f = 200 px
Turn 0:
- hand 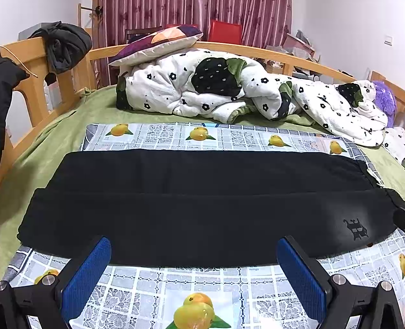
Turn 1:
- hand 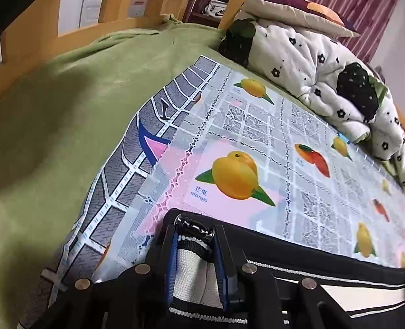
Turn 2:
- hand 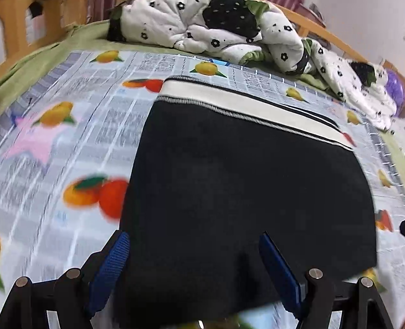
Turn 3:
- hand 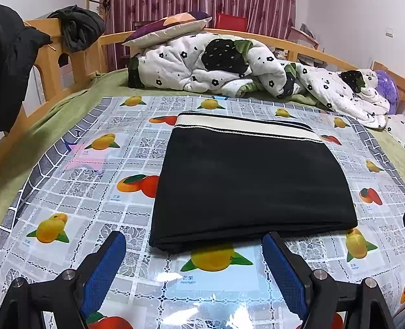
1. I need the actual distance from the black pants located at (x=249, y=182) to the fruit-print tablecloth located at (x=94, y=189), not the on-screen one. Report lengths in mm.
251
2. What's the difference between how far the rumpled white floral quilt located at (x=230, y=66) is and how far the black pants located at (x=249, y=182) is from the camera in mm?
365
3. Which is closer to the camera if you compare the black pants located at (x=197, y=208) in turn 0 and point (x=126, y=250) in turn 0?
point (x=126, y=250) in turn 0
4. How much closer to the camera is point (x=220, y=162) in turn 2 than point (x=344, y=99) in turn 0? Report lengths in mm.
703
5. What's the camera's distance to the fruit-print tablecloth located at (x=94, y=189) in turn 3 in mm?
300
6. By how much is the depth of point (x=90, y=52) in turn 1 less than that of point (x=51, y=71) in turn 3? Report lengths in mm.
251
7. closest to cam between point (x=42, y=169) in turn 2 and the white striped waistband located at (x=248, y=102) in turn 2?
point (x=42, y=169) in turn 2
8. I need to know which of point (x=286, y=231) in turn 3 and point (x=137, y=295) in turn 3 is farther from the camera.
point (x=286, y=231) in turn 3
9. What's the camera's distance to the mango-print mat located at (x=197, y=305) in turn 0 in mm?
217
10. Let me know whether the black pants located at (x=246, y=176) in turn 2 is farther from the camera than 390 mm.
no
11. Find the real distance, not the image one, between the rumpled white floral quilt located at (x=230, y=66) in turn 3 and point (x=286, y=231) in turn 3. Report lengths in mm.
596
